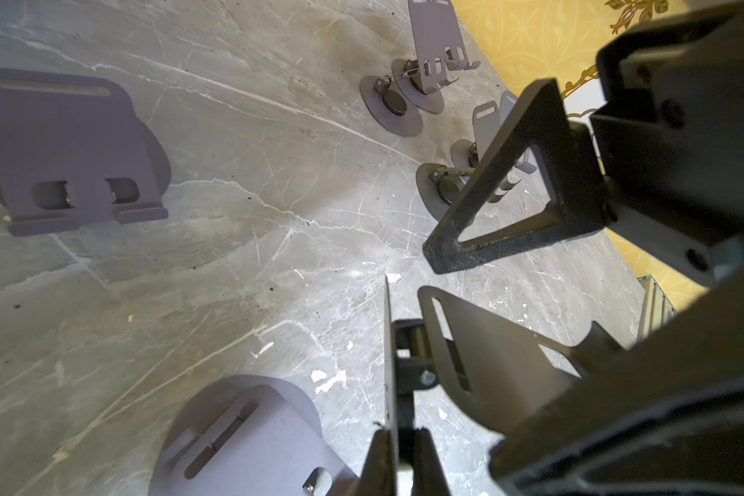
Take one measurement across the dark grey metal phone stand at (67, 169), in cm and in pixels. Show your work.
Real span: about 8.0 cm
Edges: (56, 74), (75, 228)
Apparent span = sqrt((75 - 56)^2 + (228 - 74)^2) = 155 px
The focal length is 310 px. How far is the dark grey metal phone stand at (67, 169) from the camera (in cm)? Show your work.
Distance from the camera = focal length * real span / apparent span = 310 * 8.0 / 155 = 16.0 cm
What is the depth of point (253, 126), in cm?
25.5
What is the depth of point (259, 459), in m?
0.159
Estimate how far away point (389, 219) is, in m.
0.297
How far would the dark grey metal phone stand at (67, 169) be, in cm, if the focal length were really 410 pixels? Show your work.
Distance from the camera = focal length * real span / apparent span = 410 * 8.0 / 155 = 21.2 cm
